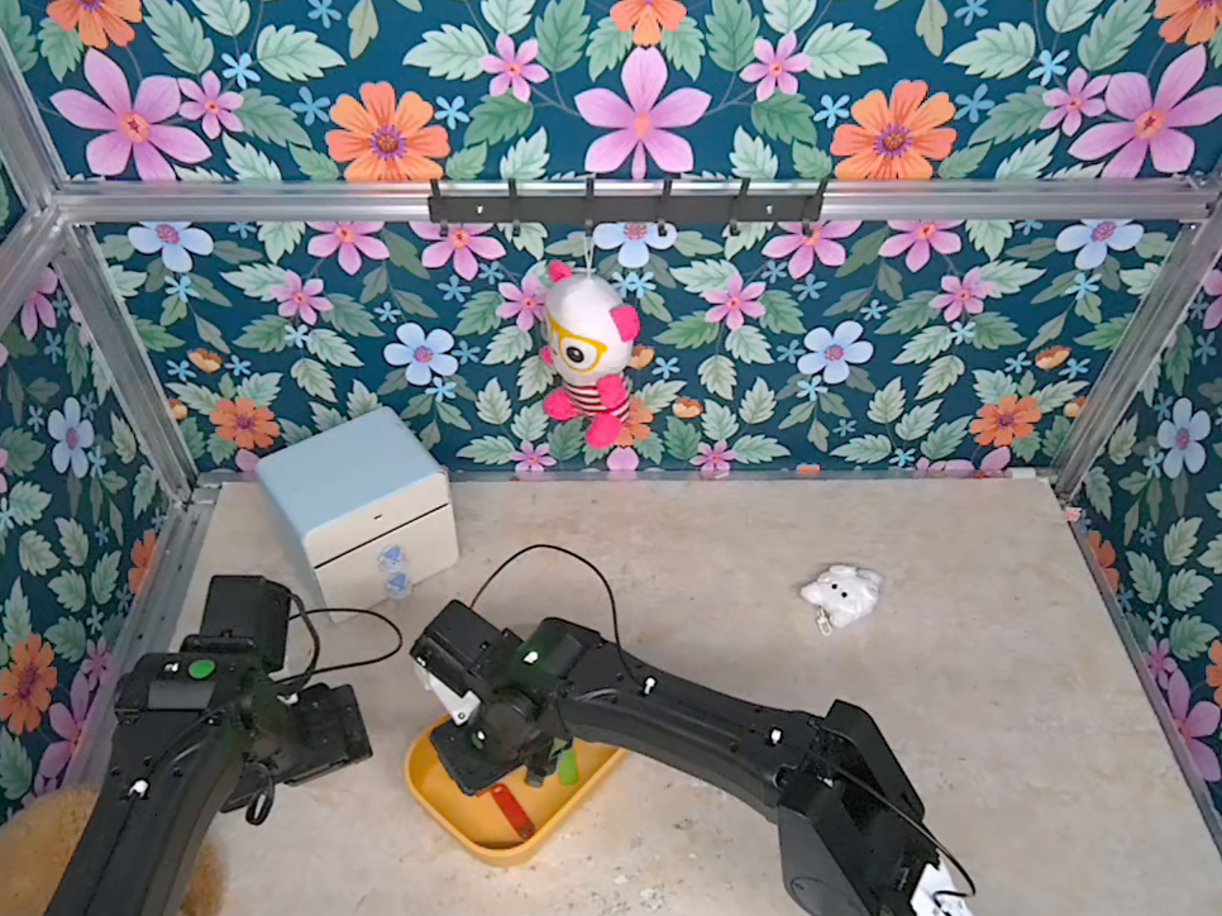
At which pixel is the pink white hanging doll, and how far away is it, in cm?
(591, 329), 98.1 cm
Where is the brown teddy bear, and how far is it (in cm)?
(32, 847), 70.1 cm
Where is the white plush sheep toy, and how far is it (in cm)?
(844, 596), 106.3 cm
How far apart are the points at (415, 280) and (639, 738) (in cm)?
63.3
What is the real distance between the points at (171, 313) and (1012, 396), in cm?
102.9
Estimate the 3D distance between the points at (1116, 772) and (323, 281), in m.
1.005
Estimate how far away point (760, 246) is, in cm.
101.3
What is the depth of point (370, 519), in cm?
99.8
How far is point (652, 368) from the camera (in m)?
1.146
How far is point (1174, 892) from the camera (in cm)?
89.0
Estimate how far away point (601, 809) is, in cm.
93.9
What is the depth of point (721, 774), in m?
0.605
